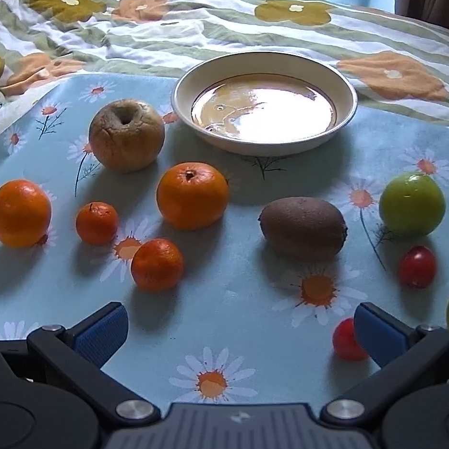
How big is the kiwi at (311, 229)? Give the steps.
Physical size ≈ 6.5 cm
Endpoints: (260, 229), (347, 229)
Size in the image = 347 - 260 = 87 px
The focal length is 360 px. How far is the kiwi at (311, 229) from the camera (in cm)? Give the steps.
Depth = focal length · physical size / size in the image = 360 · 6.5 / 87 = 26.9 cm
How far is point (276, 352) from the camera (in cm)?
22.8
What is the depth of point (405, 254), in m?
0.271
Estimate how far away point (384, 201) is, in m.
0.270
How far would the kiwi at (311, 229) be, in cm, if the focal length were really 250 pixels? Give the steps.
Depth = focal length · physical size / size in the image = 250 · 6.5 / 87 = 18.7 cm
